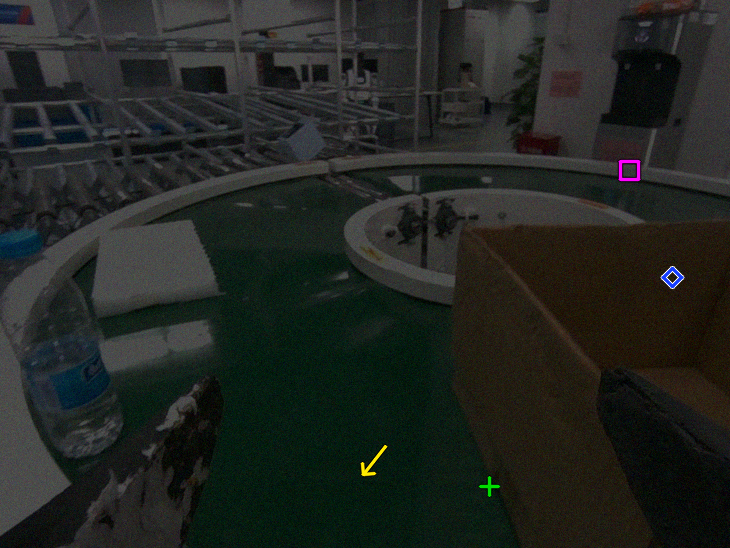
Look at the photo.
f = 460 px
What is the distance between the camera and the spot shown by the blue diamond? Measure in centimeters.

50.1

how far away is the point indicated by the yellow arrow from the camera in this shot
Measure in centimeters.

42.3

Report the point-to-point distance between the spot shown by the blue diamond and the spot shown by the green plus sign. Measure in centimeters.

30.3

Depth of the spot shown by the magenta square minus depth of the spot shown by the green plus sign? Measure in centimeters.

105.1

